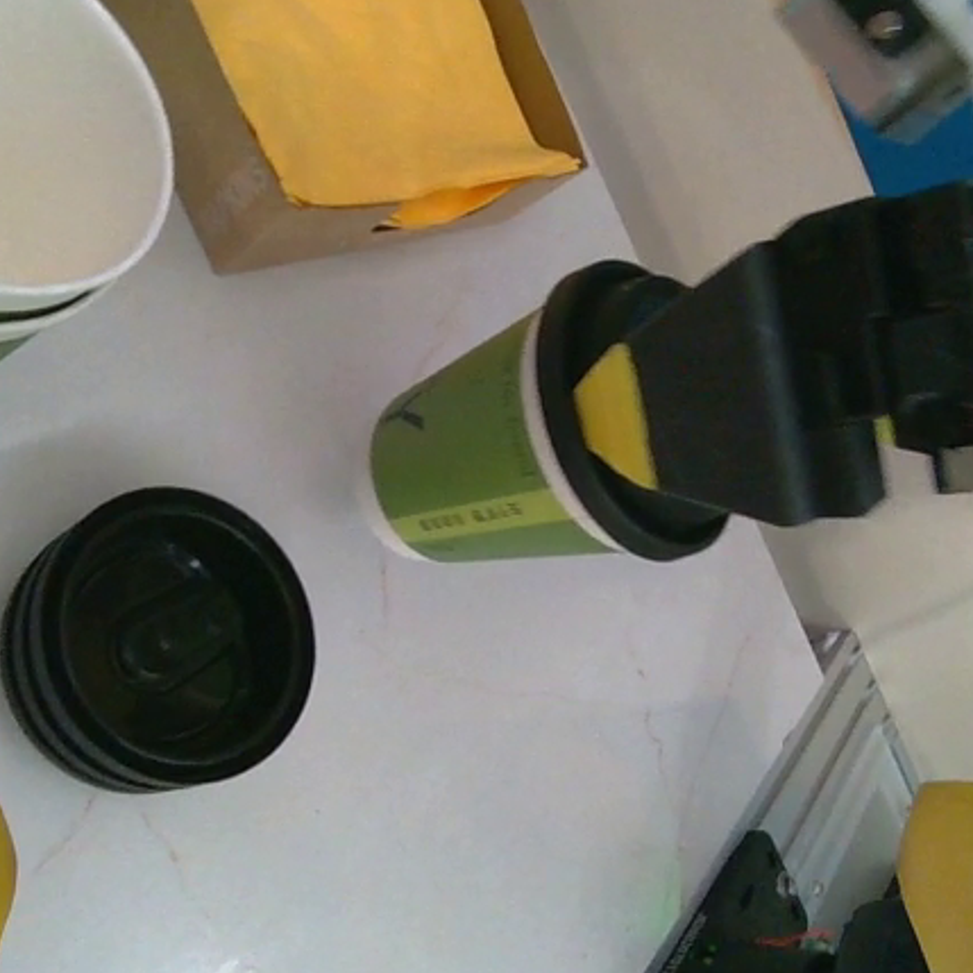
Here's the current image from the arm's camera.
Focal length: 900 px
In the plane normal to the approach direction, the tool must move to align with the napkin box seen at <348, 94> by 4.3 centimetres to the left and 6.4 centimetres up.
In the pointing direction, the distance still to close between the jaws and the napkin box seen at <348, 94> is 34.8 centimetres.
